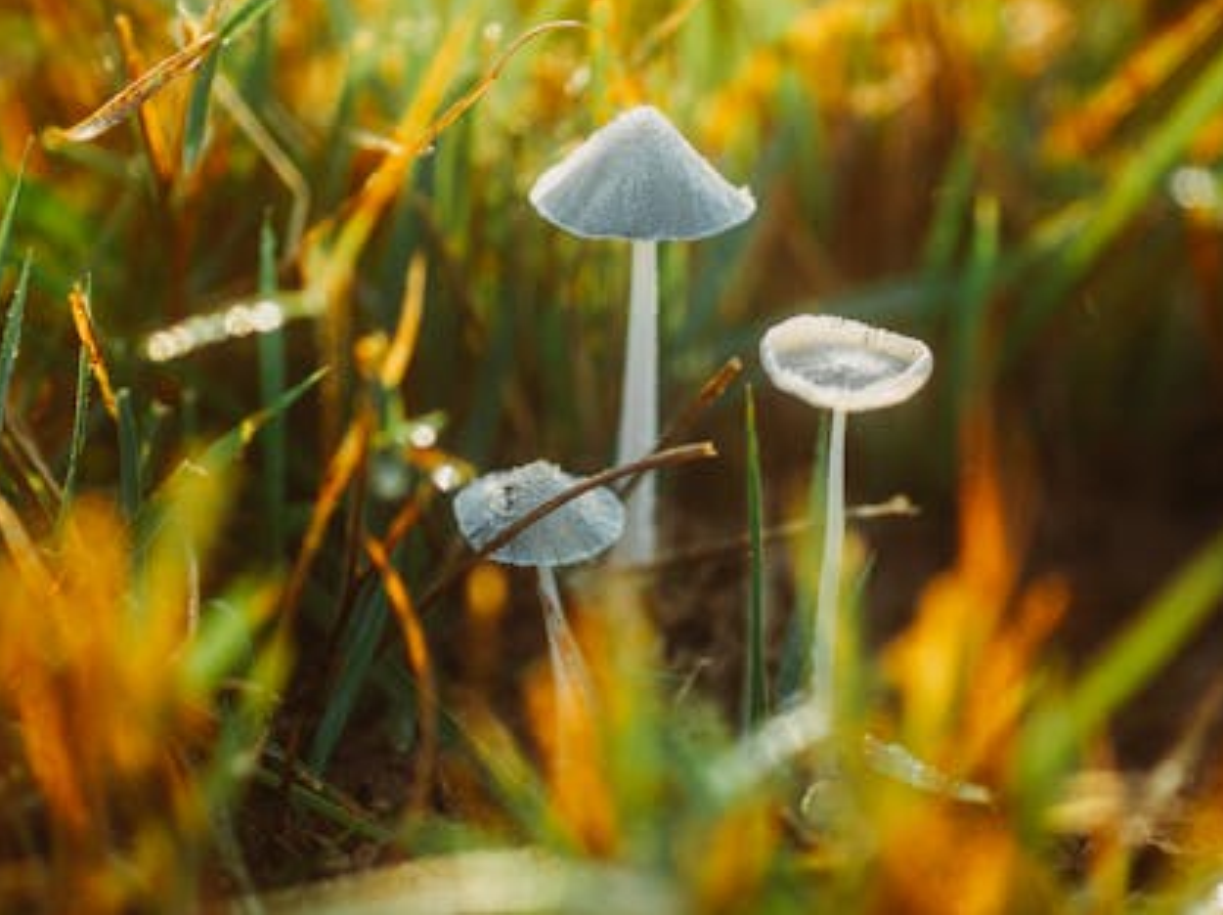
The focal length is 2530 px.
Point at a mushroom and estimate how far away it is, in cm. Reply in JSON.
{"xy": [637, 212], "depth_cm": 29.0}
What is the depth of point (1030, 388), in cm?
40.5
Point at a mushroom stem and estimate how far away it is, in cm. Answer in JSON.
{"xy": [640, 403], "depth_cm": 31.7}
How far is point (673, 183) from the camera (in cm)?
29.2
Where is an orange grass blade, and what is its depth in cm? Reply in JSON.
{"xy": [417, 667], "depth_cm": 26.9}
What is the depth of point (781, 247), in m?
0.407
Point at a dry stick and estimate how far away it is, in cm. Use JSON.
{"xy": [564, 500], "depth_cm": 27.8}
